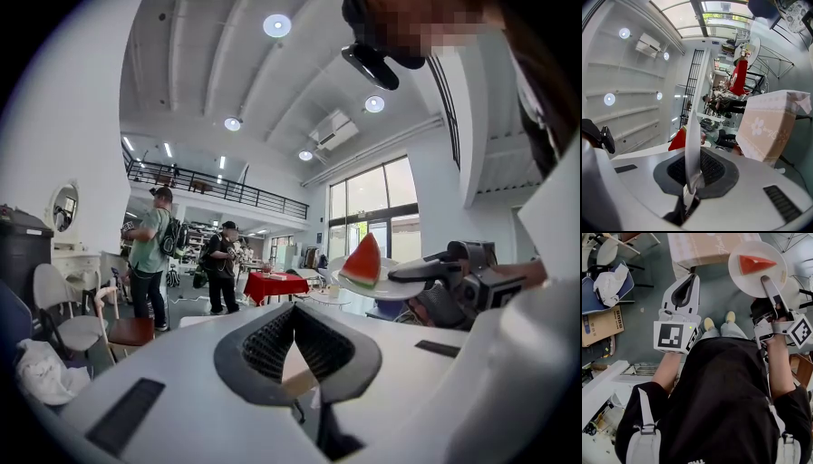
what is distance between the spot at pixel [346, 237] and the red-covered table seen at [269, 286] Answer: Somewhere around 4.26 m.
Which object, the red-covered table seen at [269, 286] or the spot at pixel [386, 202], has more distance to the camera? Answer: The spot at pixel [386, 202].
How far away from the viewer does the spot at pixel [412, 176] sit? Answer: Approximately 2.89 m.
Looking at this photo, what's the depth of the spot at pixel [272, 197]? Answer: About 6.02 m from the camera.
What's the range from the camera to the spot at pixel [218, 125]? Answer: Roughly 4.63 m.
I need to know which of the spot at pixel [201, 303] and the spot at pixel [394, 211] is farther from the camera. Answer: I'd go with the spot at pixel [394, 211].
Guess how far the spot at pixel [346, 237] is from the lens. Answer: I'd say 5.18 m.
